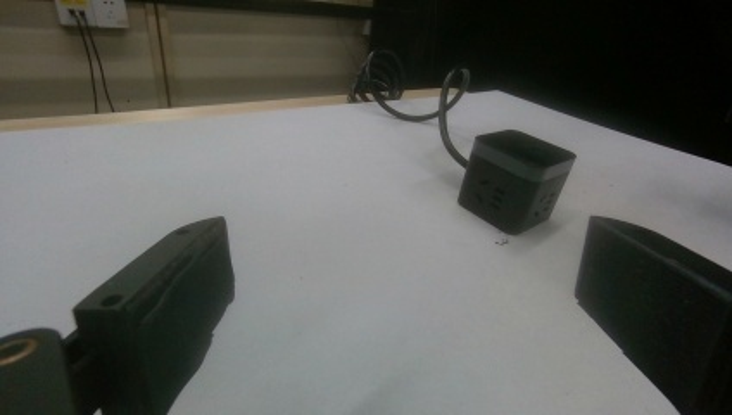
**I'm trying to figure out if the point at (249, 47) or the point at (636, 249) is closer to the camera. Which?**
the point at (636, 249)

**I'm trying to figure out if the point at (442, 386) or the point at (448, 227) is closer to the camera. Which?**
the point at (442, 386)

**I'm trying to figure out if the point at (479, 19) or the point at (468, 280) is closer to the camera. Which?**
the point at (468, 280)

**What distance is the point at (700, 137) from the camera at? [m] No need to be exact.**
0.66 m

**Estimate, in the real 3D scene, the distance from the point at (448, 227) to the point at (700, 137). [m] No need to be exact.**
0.67 m

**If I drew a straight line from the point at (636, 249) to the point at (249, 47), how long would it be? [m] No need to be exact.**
1.63 m

